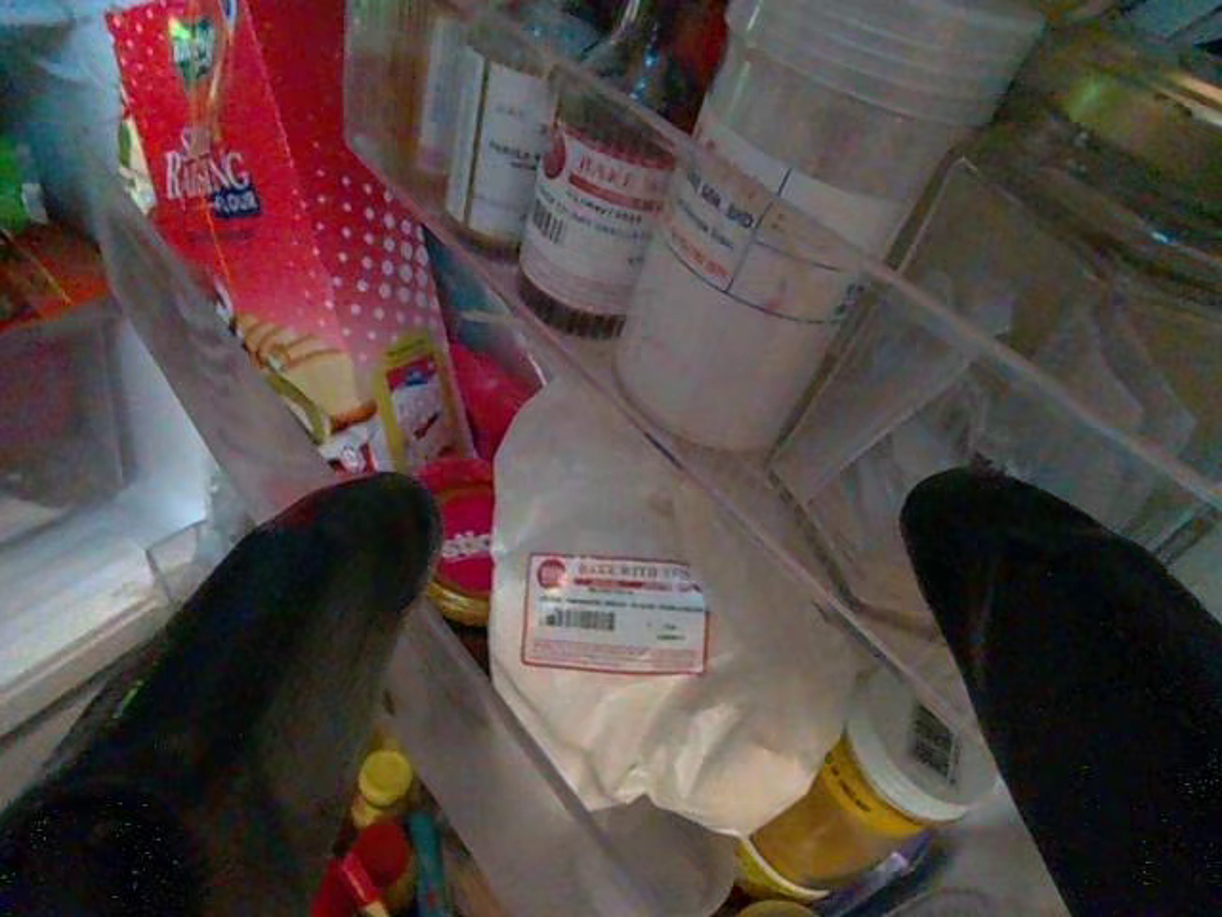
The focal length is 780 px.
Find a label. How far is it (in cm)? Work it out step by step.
Position in the image: (631, 616)
Opposite edges: (526, 609), (705, 620)
Apparent size = √((705 − 526)² + (620 − 609)²) = 179 px
Actual size ≈ 5.4 cm
Distance from the camera = focal length × actual size / apparent size = 780 × 5.4 / 179 = 23.5 cm
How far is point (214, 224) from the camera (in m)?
0.34
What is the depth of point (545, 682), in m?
0.24
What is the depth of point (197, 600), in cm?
6.8
